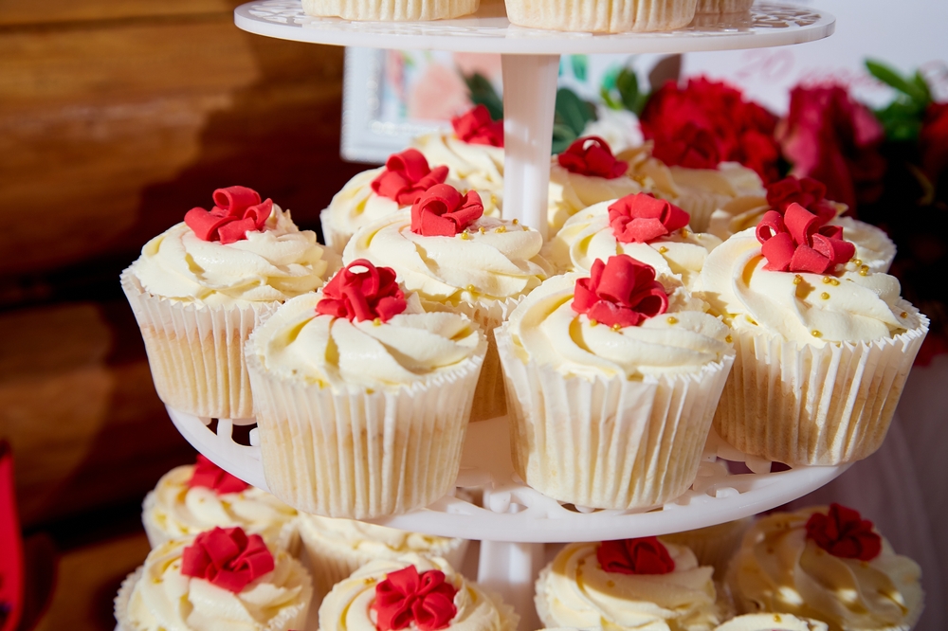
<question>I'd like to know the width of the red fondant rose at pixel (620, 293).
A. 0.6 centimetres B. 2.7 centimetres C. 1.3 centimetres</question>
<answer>B. 2.7 centimetres</answer>
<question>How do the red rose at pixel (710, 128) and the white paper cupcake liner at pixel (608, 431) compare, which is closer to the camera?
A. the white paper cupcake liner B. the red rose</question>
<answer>A. the white paper cupcake liner</answer>
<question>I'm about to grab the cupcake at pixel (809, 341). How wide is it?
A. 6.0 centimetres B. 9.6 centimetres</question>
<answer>A. 6.0 centimetres</answer>
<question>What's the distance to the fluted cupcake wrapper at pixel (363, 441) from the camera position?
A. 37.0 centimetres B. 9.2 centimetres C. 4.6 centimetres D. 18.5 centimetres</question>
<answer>A. 37.0 centimetres</answer>
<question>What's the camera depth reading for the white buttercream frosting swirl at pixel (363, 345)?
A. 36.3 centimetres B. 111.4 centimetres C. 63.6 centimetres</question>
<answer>A. 36.3 centimetres</answer>
